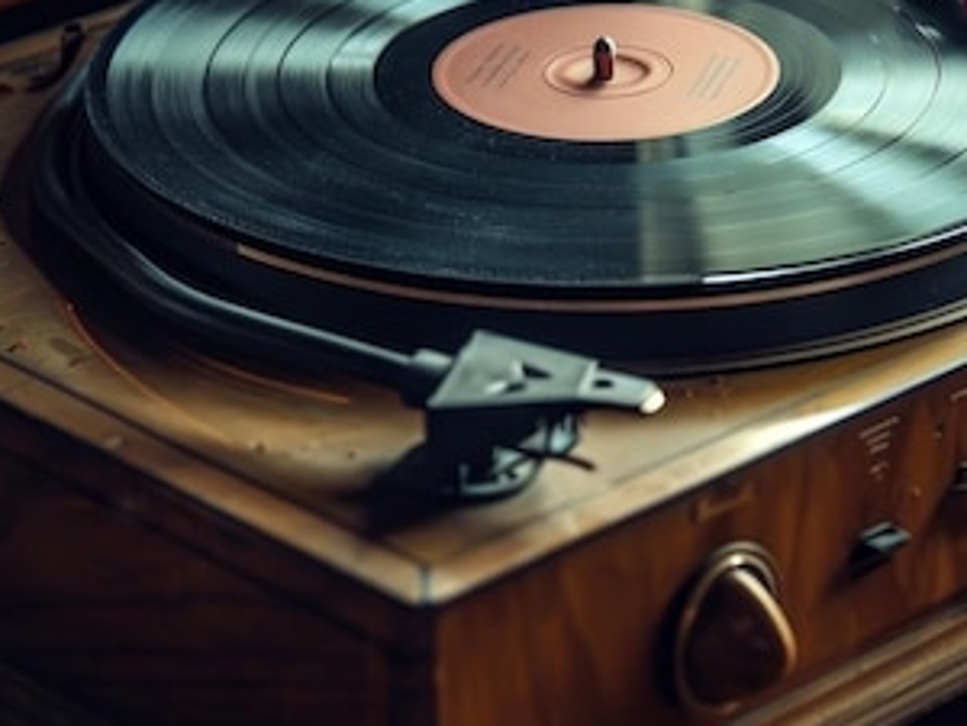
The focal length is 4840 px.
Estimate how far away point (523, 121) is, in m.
1.365
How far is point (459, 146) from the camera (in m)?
1.341
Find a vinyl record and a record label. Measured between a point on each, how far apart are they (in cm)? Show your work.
Vinyl record: at (591, 130), depth ≈ 136.1 cm
Record label: at (604, 72), depth ≈ 139.0 cm
Offset in the image plane ≈ 1.8 cm
Depth offset = 139.0 − 136.1 = 2.9 cm
Distance = √(offset in the image plane² + depth offset²) = √(1.8² + 2.9²) = 3.4 cm
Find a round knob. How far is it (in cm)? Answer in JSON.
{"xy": [730, 630], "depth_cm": 124.1}
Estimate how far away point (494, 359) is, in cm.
121.5
